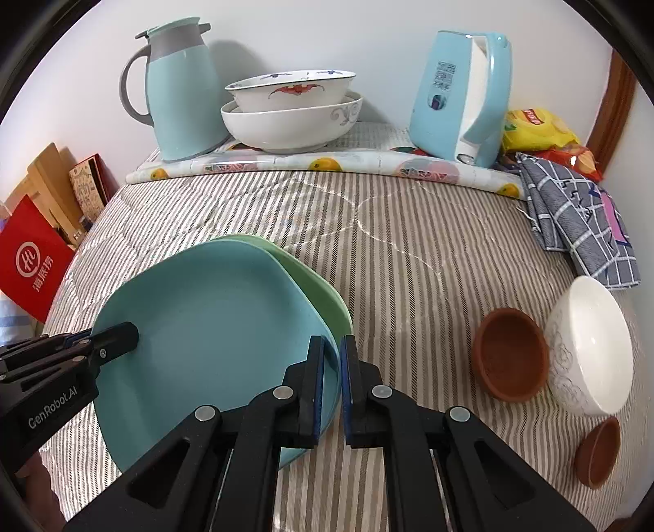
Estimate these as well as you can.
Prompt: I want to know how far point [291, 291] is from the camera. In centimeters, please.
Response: roughly 15.5 centimeters

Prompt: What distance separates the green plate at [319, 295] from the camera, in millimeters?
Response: roughly 161 millimeters

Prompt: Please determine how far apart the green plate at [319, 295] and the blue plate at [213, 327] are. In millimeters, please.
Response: roughly 81 millimeters

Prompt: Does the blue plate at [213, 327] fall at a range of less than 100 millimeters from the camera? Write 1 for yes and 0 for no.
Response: 0

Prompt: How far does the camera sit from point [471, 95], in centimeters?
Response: roughly 21.0 centimeters

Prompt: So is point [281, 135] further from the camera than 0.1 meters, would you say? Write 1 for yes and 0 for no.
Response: 1

